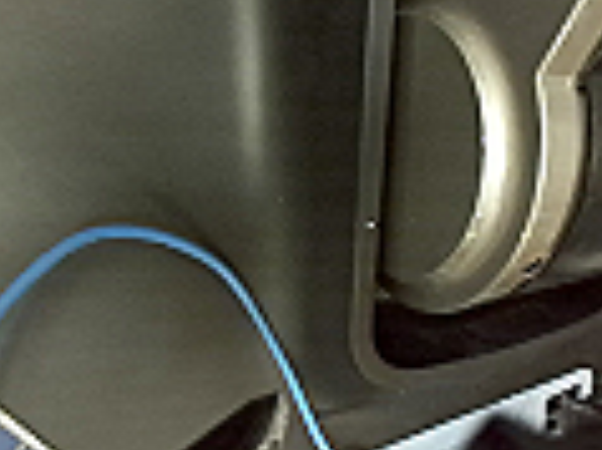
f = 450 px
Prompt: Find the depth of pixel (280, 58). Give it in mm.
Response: Roughly 178mm.

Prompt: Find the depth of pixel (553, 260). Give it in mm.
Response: Roughly 146mm.

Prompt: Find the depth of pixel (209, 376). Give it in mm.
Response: Roughly 191mm.

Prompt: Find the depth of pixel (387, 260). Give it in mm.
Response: Roughly 184mm.

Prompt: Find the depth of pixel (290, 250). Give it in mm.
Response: Roughly 193mm.

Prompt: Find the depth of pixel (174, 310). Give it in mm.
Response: Roughly 181mm.

